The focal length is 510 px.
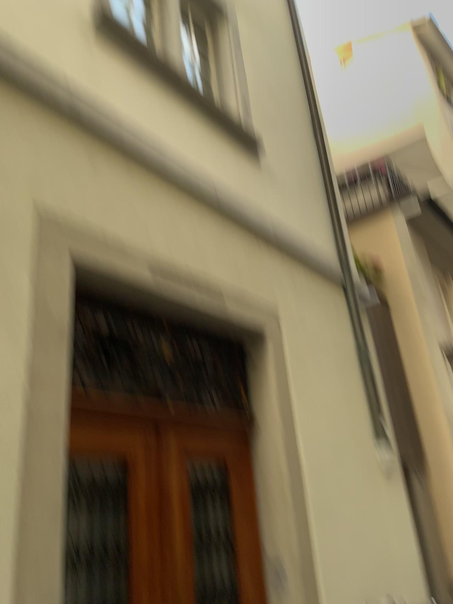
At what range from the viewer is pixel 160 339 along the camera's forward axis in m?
3.06

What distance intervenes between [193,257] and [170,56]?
1.93 m

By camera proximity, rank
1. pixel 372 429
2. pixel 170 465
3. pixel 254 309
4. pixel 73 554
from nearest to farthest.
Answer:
pixel 73 554
pixel 170 465
pixel 254 309
pixel 372 429

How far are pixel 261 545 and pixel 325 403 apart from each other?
120cm

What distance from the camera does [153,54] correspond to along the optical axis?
371 cm

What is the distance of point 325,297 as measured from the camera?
4.61 m

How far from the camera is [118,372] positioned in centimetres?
266

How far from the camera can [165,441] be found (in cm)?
286

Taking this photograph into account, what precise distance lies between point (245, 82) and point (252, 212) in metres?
1.72

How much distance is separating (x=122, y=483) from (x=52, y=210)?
1.41 m

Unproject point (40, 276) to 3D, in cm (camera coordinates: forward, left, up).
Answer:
(221, 82, 11)

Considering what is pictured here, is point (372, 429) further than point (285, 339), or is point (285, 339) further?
point (372, 429)

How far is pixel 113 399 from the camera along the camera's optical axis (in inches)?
101

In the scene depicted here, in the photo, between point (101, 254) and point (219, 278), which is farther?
point (219, 278)

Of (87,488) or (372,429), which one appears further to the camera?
(372,429)

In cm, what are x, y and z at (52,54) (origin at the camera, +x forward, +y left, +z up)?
(270, 94, 132)

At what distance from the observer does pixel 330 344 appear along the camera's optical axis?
172 inches

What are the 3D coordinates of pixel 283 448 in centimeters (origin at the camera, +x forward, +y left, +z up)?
(335, -37, -98)

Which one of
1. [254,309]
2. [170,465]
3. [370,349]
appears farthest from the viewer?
[370,349]

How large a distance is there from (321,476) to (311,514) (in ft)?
1.11

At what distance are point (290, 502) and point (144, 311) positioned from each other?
153 centimetres

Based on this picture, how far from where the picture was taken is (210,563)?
2.92 m

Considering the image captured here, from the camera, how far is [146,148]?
3047 mm
